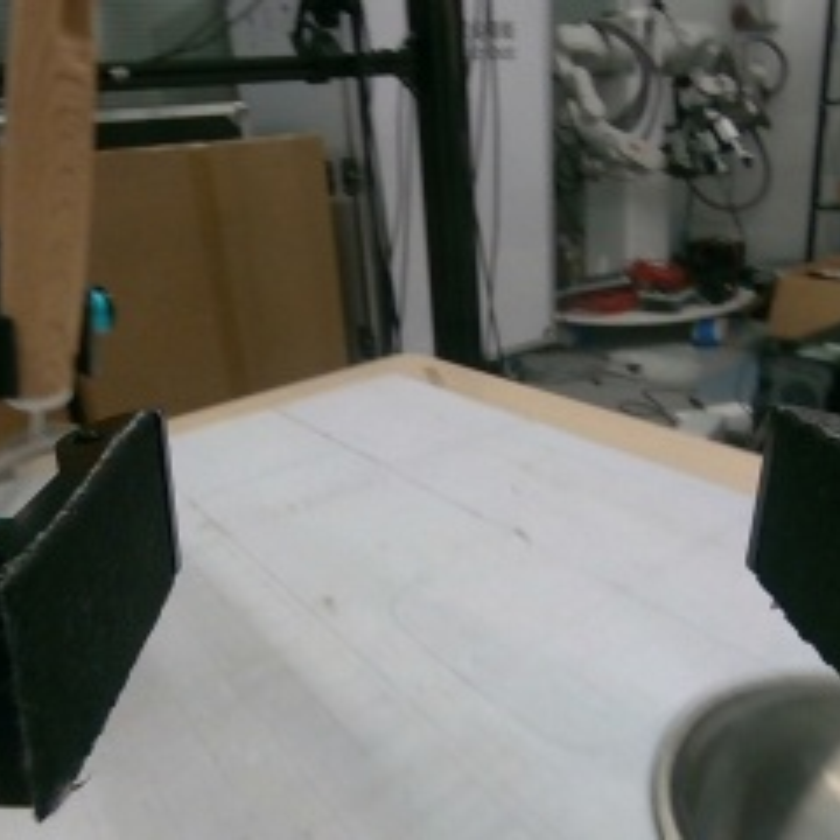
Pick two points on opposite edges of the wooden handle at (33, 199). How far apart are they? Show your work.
Physical size ≈ 2.1 cm
Edges: (1, 198), (88, 202)
Size in pixels = √((88 - 1)² + (202 - 198)²) = 87 px
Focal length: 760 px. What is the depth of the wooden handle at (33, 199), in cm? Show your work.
Depth = focal length × physical size / size in pixels = 760 × 2.1 / 87 = 18.3 cm
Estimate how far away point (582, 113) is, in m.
2.801
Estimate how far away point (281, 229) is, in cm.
211.4
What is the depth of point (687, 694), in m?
0.305
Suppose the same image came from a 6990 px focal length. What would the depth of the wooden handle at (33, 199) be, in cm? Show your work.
Depth = focal length × physical size / size in pixels = 6990 × 2.1 / 87 = 168.7 cm
